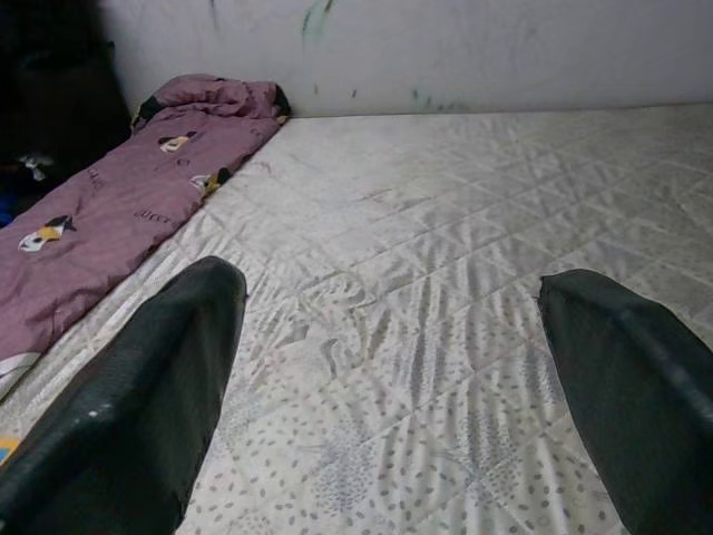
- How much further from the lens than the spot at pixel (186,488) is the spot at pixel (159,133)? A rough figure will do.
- 49 inches
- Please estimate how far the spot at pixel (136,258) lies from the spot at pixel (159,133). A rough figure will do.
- 25 inches
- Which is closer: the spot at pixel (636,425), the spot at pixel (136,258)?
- the spot at pixel (636,425)
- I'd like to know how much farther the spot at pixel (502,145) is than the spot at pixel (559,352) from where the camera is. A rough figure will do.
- 39 inches
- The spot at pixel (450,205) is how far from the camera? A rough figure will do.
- 35 inches
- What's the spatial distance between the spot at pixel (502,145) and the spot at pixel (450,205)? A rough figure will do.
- 12 inches
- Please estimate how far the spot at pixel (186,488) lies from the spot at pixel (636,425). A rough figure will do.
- 3 inches
